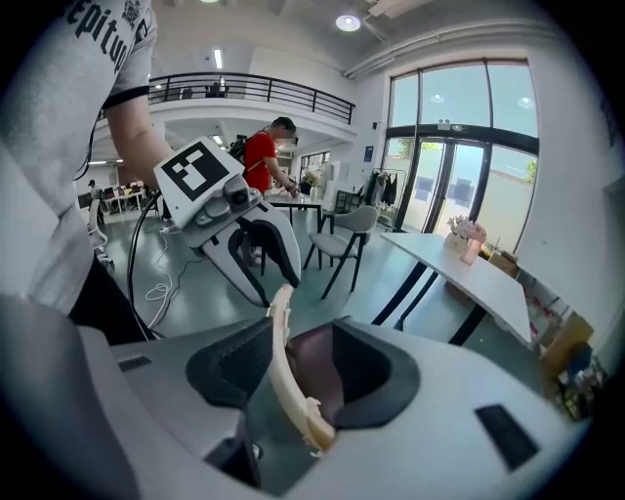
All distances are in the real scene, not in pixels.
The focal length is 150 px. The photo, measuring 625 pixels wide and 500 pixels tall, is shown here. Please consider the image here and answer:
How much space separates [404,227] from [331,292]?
320.5 cm

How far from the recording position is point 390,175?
3206 millimetres

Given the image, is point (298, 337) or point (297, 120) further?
point (297, 120)

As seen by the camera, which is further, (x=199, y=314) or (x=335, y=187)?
(x=335, y=187)

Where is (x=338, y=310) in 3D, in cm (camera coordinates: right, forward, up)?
(28.0, 117.8, -52.6)

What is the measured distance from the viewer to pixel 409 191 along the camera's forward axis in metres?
3.00

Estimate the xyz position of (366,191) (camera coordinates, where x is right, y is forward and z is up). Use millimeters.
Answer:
(1656, 3654, 1525)

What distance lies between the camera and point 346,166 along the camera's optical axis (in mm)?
4308

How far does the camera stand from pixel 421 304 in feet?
4.23

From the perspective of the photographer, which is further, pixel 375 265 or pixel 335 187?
pixel 335 187

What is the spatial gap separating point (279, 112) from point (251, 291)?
4.31 m

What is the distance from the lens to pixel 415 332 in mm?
982

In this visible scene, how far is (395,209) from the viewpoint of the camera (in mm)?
3477

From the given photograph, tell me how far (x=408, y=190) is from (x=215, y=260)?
162.85 inches

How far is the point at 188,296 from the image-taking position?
3.397ft

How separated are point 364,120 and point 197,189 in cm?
511.8

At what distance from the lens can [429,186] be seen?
2.57 metres

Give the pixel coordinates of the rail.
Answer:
[279, 343]
